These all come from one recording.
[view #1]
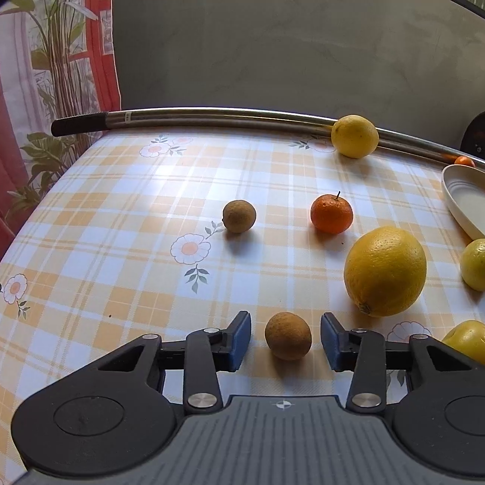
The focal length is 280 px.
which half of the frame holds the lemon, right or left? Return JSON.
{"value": "right"}

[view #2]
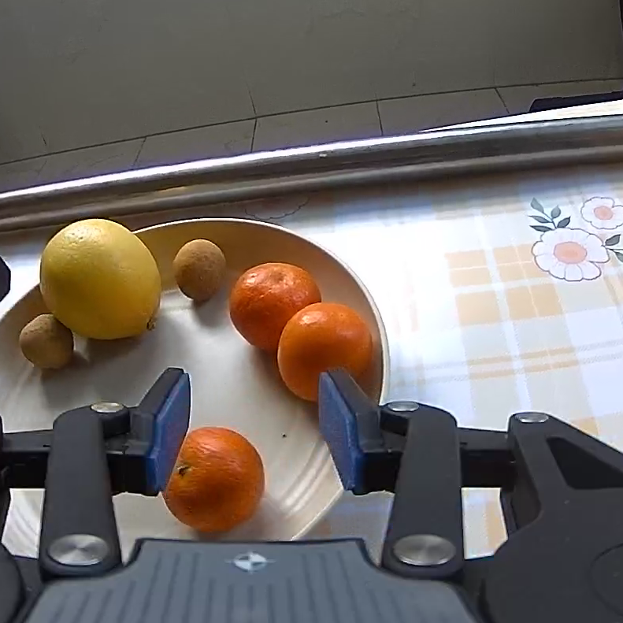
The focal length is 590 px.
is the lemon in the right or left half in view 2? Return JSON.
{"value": "left"}

